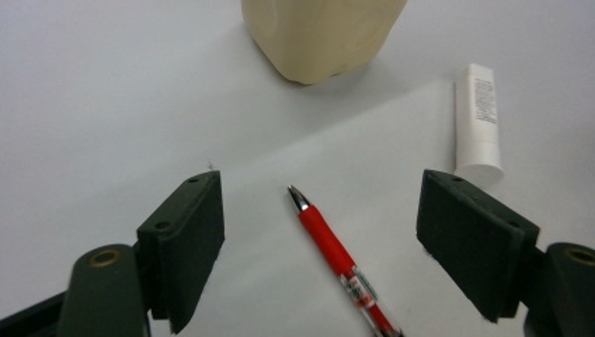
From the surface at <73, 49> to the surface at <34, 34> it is 3 cm.
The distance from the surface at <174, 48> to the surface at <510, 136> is 25 cm.
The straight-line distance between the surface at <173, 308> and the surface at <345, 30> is 15 cm.
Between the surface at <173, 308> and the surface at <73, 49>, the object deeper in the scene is the surface at <73, 49>.
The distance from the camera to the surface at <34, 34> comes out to 19 cm.
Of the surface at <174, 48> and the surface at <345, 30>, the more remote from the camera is the surface at <174, 48>.
